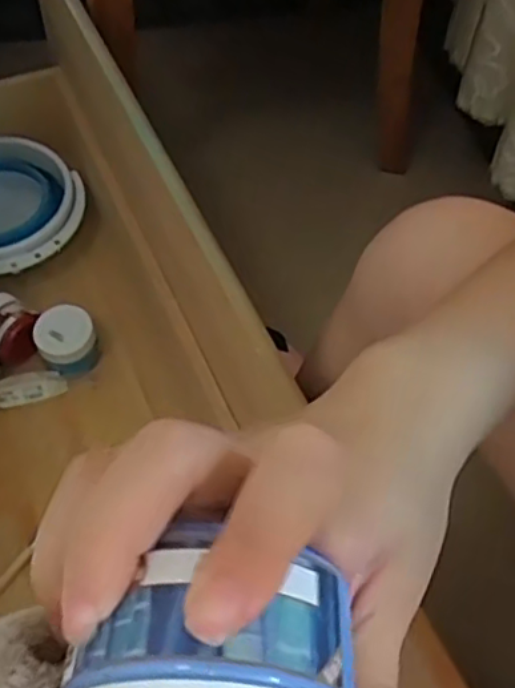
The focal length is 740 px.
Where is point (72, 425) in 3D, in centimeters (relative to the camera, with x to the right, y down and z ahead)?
(-19.5, 8.4, 78.0)

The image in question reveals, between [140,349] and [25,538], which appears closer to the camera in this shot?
[25,538]

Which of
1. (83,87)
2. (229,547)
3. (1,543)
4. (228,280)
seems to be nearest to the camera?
(229,547)

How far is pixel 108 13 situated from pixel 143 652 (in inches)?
28.03

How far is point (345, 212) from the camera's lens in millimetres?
1112

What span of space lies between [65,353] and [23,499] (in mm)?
150

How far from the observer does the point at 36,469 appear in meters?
0.754

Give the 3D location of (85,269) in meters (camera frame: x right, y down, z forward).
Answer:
(-0.203, -0.088, 0.862)

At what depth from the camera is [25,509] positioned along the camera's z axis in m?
0.732

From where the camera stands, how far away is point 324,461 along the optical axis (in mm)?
155

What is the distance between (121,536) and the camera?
155 millimetres

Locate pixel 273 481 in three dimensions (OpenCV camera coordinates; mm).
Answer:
(3, 27, 151)

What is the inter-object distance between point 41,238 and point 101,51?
24.5cm

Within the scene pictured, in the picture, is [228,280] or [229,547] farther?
[228,280]

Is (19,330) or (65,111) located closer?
(19,330)

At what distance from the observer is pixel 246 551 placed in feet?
0.486

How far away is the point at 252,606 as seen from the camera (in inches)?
5.73

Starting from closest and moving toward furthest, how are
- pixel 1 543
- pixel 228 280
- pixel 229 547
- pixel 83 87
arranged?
pixel 229 547 < pixel 228 280 < pixel 1 543 < pixel 83 87

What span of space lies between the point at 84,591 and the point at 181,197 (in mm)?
469

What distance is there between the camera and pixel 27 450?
761mm

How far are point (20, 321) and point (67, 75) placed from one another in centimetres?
28.9

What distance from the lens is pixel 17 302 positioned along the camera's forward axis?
30.95 inches

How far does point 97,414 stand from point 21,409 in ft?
0.258
